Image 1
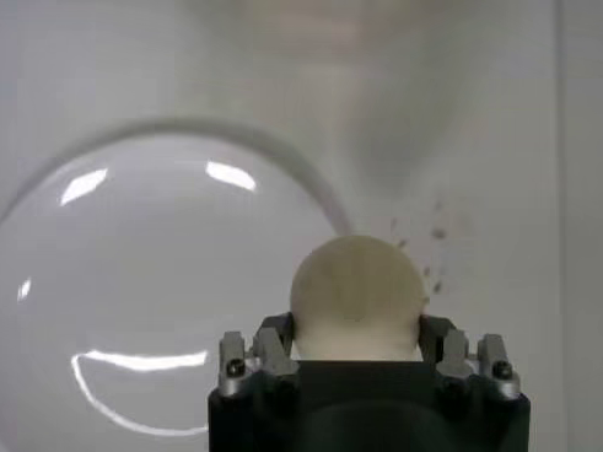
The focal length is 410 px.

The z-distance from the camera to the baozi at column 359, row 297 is 21.6 centimeters.
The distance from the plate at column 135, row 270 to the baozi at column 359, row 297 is 22.8 centimeters.
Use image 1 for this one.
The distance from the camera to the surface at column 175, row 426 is 35.8 centimeters.
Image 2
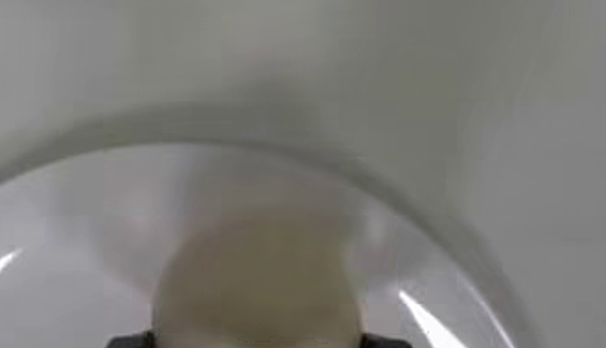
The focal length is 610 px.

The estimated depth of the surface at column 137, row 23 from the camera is 27.5 centimeters.
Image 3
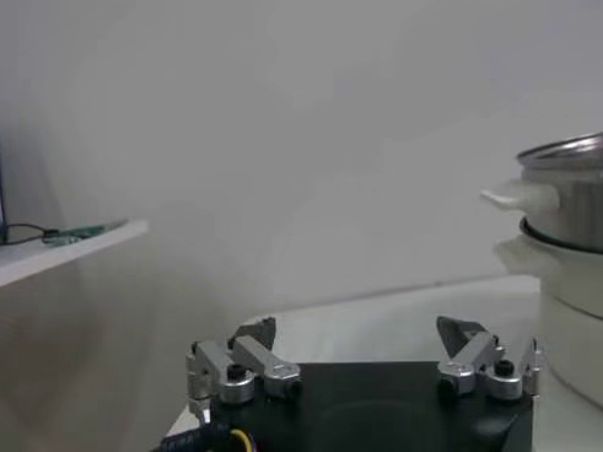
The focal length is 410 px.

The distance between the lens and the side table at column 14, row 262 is 42.0 centimeters.
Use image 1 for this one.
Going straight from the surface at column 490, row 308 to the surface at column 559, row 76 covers 25.8 centimeters.
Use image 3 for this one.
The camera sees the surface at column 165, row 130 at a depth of 73.4 centimeters.
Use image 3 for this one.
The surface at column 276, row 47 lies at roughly 67.4 centimeters from the camera.
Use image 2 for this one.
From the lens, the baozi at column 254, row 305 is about 22.5 centimeters away.
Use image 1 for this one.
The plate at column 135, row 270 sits 36.4 centimeters from the camera.
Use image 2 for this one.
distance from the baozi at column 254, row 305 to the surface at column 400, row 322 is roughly 7.2 centimeters
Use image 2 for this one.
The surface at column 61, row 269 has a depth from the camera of 24.6 centimeters.
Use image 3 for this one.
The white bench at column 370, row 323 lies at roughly 59.5 centimeters from the camera.
